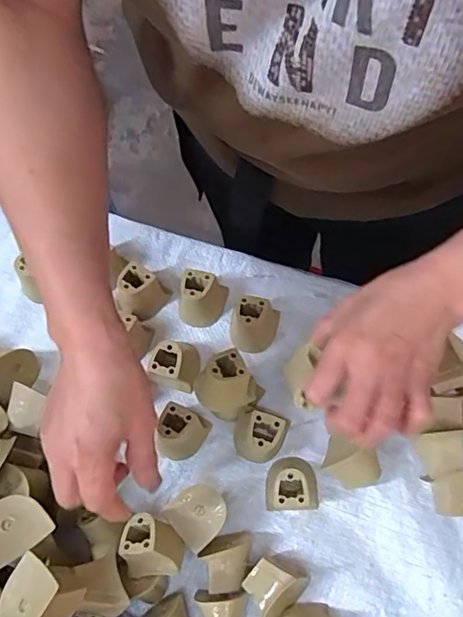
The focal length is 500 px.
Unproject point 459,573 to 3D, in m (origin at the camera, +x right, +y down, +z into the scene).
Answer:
(0.185, 0.216, 0.362)

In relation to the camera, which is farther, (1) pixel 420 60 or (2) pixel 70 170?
(2) pixel 70 170

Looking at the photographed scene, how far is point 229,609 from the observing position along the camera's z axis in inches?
13.77

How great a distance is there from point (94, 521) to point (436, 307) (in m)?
0.297

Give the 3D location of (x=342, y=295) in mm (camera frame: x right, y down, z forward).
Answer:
(106, -7, 476)

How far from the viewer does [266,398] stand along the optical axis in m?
0.450

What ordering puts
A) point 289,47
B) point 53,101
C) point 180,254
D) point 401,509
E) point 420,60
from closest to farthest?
point 420,60 → point 289,47 → point 53,101 → point 401,509 → point 180,254

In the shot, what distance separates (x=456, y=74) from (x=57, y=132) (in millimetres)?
205

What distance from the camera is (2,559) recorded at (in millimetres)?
323

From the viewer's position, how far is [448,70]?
229 mm

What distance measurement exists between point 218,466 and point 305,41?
0.315 metres

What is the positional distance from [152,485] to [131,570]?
8.2cm

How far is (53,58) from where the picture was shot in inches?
11.95

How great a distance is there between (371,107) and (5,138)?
0.624 feet

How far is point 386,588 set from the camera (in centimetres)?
36.6

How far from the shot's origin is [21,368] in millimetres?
464

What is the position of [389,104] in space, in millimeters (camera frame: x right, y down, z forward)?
(79, -96, 263)

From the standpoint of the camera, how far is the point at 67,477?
0.318 m

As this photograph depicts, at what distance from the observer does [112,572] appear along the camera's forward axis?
1.145 ft

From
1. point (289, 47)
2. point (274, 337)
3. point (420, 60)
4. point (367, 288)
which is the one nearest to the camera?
point (420, 60)

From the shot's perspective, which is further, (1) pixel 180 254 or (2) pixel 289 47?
(1) pixel 180 254

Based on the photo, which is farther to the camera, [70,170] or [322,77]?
[70,170]

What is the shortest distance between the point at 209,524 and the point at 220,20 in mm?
322
